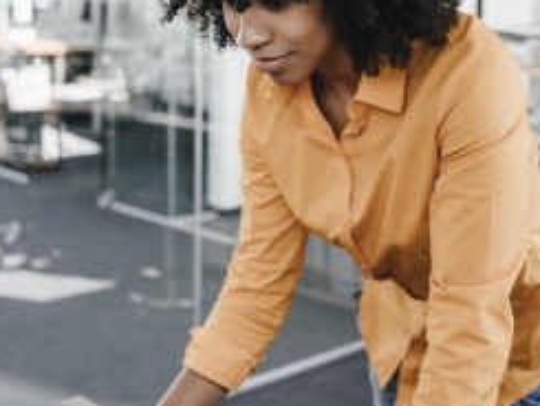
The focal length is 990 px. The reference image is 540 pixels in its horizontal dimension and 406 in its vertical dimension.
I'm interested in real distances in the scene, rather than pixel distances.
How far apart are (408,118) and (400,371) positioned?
0.43 metres

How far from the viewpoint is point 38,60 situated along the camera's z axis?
2782 millimetres

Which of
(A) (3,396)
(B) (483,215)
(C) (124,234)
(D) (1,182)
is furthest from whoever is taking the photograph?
(C) (124,234)

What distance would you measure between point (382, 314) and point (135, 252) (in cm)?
188

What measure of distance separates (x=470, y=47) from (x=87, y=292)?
2.09 m

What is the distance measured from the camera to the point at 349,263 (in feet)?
12.2

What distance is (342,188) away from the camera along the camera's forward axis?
1.31m

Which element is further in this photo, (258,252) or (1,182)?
(1,182)

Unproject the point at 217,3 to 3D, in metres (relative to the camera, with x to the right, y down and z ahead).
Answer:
(-0.07, -0.28, 1.41)

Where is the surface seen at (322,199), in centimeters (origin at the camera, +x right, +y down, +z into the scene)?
(7, 0, 135)

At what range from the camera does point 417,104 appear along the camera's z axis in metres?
1.21

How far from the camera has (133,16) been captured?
3322 millimetres

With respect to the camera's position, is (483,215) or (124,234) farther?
(124,234)

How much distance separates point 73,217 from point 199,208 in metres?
0.45

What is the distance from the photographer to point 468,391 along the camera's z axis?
1.10m

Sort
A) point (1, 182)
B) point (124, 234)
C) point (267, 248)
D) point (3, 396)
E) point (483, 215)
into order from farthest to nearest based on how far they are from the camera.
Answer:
point (124, 234)
point (1, 182)
point (267, 248)
point (483, 215)
point (3, 396)

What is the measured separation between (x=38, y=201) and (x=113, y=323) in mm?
515

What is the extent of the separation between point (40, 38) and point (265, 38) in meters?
1.76

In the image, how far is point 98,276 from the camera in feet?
10.3

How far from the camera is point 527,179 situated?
1179 mm

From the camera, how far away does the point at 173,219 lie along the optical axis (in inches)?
136

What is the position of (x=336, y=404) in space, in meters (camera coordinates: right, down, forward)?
(0.21, 0.62, 3.12)

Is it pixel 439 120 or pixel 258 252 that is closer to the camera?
pixel 439 120
